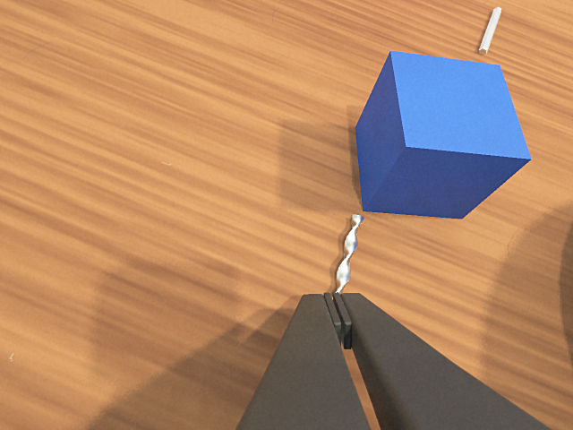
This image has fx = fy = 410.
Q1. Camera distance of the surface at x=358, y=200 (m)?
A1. 0.174 meters.

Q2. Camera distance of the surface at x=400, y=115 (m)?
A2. 0.139 meters.

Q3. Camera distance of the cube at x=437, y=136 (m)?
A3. 0.137 meters.

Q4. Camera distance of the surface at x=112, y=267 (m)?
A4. 0.145 meters.

